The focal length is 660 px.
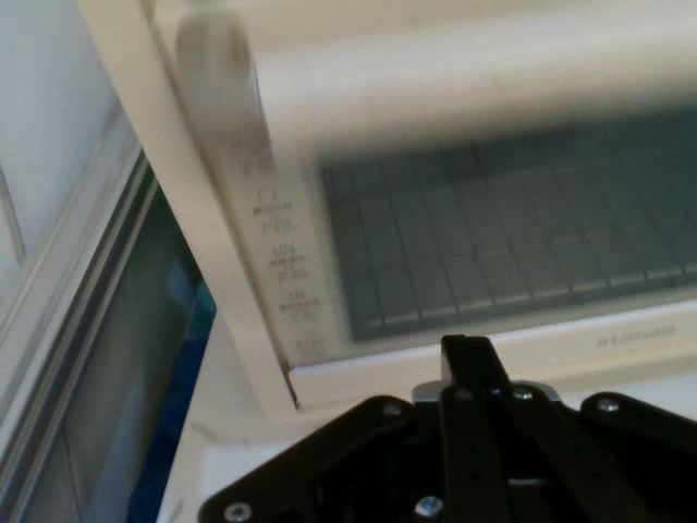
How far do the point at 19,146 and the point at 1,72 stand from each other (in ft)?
0.192

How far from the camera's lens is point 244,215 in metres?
0.279

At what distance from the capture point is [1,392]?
1.475 feet

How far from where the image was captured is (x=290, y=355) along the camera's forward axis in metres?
0.359

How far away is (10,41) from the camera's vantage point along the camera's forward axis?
529 millimetres

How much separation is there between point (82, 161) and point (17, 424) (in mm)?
276

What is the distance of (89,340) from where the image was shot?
20.51 inches

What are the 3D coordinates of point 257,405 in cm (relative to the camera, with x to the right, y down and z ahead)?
(-6.1, 9.7, 44.1)

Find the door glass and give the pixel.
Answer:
[489,239]

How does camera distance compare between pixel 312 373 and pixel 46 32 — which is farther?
pixel 46 32

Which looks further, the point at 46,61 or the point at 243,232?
the point at 46,61

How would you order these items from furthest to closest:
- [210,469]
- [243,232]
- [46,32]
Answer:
[46,32], [210,469], [243,232]

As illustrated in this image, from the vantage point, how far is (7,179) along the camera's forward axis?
0.528 meters

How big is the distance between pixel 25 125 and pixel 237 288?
1.150 ft

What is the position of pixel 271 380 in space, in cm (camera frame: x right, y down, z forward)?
(-4.3, 6.6, 36.3)

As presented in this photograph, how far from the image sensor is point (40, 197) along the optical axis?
566 millimetres

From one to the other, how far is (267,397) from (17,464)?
0.181 meters

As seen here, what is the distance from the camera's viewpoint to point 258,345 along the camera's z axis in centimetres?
33.7
